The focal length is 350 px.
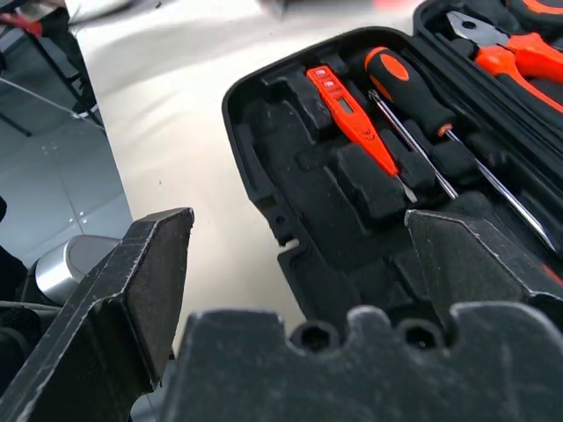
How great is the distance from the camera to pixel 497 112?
194mm

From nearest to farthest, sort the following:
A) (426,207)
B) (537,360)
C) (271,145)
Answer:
(537,360)
(426,207)
(271,145)

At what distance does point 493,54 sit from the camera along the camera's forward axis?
21.6cm

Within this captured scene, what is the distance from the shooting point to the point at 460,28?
0.241 metres

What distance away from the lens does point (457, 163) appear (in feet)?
0.621

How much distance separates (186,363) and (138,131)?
272 millimetres

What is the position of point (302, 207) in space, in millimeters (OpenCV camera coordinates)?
(15, -1, 209)

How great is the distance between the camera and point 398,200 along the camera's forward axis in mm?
187

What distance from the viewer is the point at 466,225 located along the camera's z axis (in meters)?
0.074

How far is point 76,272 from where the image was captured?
14.30 inches

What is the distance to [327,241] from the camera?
19.4cm

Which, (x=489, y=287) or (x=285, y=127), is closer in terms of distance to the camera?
(x=489, y=287)

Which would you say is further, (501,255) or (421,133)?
(421,133)

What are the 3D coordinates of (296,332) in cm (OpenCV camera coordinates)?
(0.3, 1.9, 5.3)

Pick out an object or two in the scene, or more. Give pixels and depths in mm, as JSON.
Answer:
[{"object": "slim orange tester screwdriver", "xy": [356, 123], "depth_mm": 216}, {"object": "black-and-orange-handled screwdriver", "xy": [413, 92], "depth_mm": 219}]

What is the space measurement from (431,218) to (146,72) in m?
0.313

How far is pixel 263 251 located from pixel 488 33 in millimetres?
209
